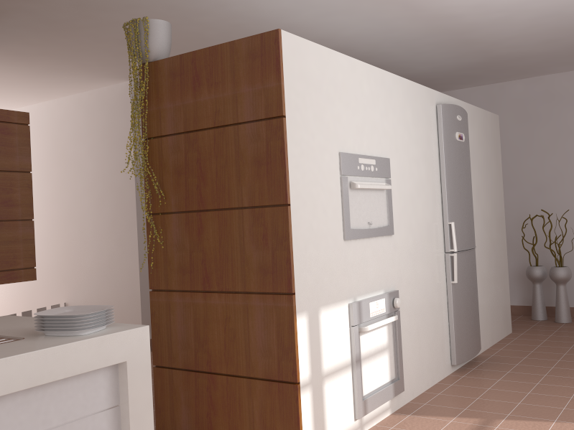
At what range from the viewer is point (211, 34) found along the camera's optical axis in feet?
15.0

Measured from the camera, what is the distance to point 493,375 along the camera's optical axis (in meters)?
4.44

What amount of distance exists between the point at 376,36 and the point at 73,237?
352cm

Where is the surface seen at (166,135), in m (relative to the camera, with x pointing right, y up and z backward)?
(-0.63, 0.41, -3.27)

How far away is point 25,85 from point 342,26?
3.02 m

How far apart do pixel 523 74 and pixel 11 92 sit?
5096 mm

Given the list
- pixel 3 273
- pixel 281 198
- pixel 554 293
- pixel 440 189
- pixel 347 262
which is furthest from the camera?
pixel 554 293

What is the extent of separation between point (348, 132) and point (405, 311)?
121 cm

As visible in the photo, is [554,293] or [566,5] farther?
[554,293]

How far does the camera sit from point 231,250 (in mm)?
3043

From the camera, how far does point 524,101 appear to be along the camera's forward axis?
6842 mm

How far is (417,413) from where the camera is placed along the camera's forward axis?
3652 mm

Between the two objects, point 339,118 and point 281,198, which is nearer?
point 281,198

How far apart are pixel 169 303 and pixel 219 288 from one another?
1.12ft

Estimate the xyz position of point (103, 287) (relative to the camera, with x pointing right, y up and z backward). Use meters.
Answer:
(-1.77, -0.70, -6.07)

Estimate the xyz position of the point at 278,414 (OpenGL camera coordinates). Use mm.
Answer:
(-40, -910, -2916)

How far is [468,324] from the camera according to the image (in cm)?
470

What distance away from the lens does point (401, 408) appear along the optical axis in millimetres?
3770

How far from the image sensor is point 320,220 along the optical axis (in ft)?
10.2

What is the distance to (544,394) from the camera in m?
3.94

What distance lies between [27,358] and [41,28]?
10.0 ft

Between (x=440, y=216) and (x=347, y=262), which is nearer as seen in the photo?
(x=347, y=262)

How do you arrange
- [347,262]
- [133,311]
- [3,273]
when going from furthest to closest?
[133,311], [3,273], [347,262]
